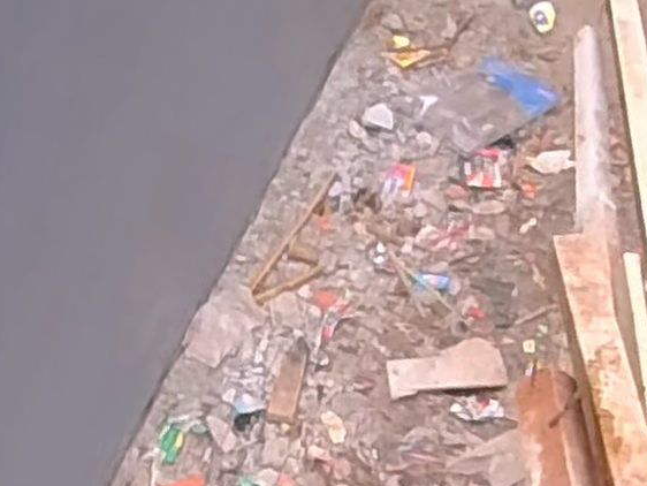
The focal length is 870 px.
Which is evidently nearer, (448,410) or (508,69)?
(448,410)

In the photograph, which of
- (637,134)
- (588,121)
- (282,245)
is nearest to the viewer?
(637,134)

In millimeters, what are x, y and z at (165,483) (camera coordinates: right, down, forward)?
(-271, 412, 1479)

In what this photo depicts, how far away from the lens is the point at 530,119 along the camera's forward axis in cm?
218.2

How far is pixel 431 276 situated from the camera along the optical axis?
1827 mm

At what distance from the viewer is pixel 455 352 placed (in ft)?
5.618

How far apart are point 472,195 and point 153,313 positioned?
827 mm

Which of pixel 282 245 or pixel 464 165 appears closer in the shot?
pixel 282 245

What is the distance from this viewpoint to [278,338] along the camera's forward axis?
1685 mm

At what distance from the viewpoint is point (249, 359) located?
1.649 metres

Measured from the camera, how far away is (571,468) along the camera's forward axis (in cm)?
55.1

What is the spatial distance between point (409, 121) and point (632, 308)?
1485 millimetres

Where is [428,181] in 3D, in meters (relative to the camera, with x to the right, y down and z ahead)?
(0.243, -0.141, 2.012)

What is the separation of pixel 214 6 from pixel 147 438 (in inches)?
31.10

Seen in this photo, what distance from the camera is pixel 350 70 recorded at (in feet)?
7.240

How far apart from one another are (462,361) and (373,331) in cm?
18.6

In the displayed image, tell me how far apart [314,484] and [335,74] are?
1.083 metres

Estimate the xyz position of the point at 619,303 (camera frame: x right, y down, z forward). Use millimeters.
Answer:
(244, 49, 705)

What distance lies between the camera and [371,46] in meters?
2.295

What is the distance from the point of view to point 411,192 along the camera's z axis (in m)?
1.985

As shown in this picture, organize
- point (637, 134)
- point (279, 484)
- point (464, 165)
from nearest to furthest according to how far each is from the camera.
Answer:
1. point (637, 134)
2. point (279, 484)
3. point (464, 165)

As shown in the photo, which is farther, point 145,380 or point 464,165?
point 464,165

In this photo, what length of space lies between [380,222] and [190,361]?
1.747 ft
